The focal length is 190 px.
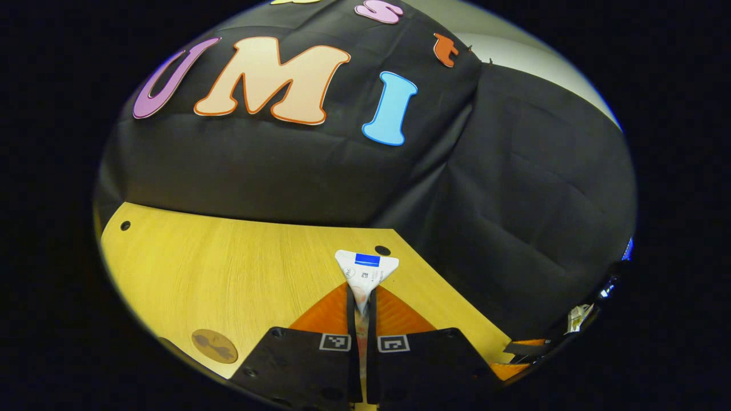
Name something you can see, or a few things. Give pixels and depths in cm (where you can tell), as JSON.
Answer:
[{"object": "coaster", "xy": [215, 346]}, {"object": "table", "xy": [228, 274], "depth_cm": 28.1}]

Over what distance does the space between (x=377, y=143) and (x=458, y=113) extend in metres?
0.456

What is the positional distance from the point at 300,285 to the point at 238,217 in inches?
12.92

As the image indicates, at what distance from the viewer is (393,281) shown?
459 millimetres

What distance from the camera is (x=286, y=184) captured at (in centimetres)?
49.5

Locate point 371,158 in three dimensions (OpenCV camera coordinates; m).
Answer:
(0.022, -0.186, 0.585)

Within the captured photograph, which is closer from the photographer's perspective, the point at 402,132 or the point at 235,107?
the point at 235,107

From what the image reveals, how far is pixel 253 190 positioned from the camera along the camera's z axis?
45.2 centimetres

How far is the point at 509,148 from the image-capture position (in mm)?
539

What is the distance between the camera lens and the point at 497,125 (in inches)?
21.64

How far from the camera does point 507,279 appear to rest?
0.537 metres

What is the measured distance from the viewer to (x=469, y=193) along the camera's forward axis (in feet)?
2.244

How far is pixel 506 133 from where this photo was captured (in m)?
0.532

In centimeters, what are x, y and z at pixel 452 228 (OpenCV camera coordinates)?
(39.2, 10.0, 75.2)

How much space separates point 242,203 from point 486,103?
1064 millimetres

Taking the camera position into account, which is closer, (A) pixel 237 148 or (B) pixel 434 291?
(A) pixel 237 148

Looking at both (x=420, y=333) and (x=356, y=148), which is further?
(x=356, y=148)

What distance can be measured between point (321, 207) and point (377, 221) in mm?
273
